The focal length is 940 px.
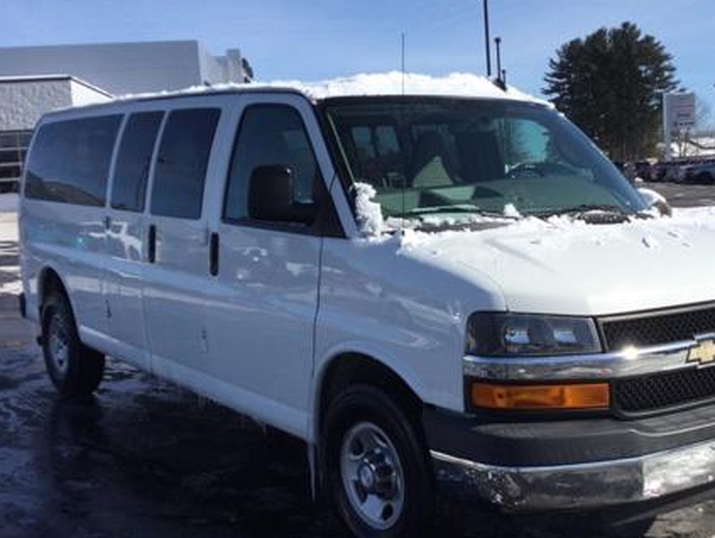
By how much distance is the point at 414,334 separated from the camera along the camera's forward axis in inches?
144

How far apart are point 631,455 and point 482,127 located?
2054 mm

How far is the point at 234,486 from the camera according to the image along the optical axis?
17.3 ft

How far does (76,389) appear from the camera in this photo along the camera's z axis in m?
7.30

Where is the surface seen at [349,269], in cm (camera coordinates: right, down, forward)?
(-3, 0, 400)

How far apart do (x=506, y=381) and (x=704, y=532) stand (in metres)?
1.72

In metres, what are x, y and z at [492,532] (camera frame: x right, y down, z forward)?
(0.65, 1.26, 4.44)

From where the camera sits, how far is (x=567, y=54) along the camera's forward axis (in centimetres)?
7687

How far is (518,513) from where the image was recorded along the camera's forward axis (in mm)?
3337

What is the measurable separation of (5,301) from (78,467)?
7846 millimetres

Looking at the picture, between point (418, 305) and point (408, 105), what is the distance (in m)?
1.39

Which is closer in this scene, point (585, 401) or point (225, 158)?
point (585, 401)

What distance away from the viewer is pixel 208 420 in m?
6.62

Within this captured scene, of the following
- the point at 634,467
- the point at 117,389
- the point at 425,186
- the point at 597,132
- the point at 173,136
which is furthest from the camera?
the point at 597,132

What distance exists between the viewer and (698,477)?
11.5 ft

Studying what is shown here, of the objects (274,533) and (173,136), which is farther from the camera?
(173,136)

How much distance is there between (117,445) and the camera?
6126mm

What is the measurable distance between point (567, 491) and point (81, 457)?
3.59 meters

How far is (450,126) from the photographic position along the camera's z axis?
185 inches

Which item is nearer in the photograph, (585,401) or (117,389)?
(585,401)

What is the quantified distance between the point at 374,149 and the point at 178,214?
1486mm

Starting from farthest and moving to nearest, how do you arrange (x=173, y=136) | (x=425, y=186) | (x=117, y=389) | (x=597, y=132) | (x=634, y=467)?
(x=597, y=132), (x=117, y=389), (x=173, y=136), (x=425, y=186), (x=634, y=467)

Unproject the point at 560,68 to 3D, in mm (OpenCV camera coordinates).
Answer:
(17108, -16908, 78317)
